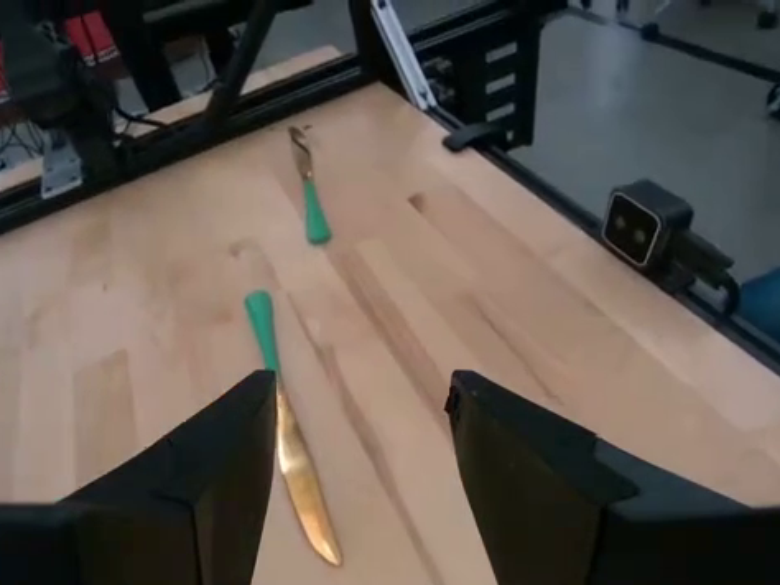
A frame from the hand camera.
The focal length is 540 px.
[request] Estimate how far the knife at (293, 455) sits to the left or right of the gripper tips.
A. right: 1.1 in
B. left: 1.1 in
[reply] B. left: 1.1 in
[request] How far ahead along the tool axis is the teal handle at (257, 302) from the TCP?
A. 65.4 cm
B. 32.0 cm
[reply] B. 32.0 cm
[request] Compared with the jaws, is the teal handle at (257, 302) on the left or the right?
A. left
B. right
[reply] A. left
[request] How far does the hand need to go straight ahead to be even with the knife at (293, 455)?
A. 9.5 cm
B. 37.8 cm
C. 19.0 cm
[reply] C. 19.0 cm
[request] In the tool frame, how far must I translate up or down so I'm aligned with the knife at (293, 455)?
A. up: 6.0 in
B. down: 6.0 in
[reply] B. down: 6.0 in
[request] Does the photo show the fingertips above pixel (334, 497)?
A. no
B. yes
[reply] B. yes
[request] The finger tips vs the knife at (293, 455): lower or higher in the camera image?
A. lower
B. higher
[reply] B. higher
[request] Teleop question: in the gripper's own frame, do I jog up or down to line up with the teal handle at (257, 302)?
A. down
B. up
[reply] A. down
